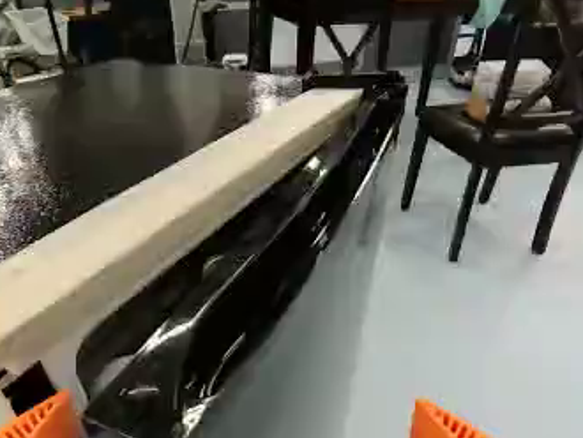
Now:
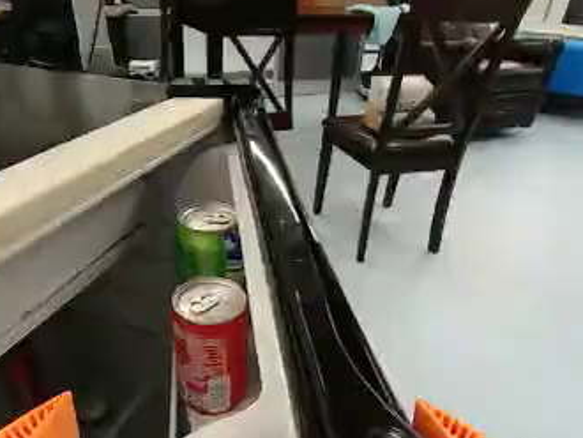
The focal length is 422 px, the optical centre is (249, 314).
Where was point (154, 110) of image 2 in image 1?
[294, 104]
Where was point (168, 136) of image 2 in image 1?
[311, 133]
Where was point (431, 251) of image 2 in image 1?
[536, 251]
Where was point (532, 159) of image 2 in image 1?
out of view
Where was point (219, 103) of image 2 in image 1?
[358, 94]
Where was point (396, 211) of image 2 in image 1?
[495, 206]
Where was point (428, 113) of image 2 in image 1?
[544, 101]
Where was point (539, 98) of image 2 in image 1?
out of view
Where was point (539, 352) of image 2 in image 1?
out of view
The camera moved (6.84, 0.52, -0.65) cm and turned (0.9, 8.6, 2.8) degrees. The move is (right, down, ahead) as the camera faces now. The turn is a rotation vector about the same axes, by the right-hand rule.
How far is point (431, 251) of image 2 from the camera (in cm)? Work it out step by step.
Same point in image 1: (536, 251)
Lens distortion: small
With the camera's turn undone = (536, 251) rotated by (-0.9, -8.6, -2.8) degrees = (448, 251)
Disparity in x = 448 - 431 = 17 px
Pixels from centre = 448 - 249 = 199 px
Depth = (focal length * move right - pixels from centre * move ahead) / disparity = (422 * 6.84 - 199 * (-0.65)) / 17 = (2886.48 - (-129.35)) / 17 = 3015.83 / 17 = 177.4 cm
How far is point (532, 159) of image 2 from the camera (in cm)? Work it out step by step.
Same point in image 1: out of view, so can't triangulate
Estimated depth: about 272.8 cm
